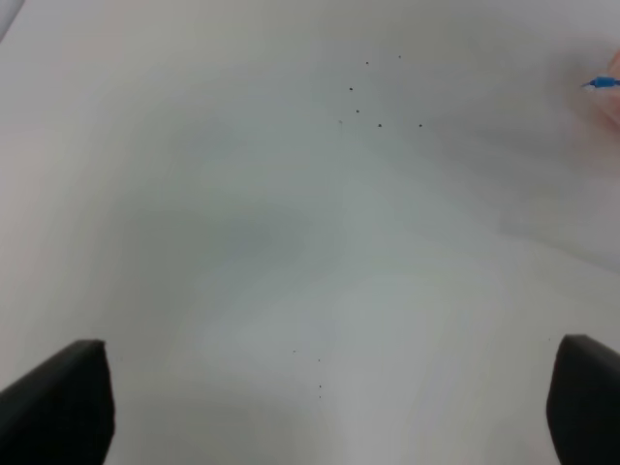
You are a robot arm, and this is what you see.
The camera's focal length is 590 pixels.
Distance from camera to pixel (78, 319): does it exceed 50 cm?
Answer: No
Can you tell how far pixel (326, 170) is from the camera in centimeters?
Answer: 44.7
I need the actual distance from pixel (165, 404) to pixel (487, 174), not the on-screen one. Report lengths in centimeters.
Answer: 28.1
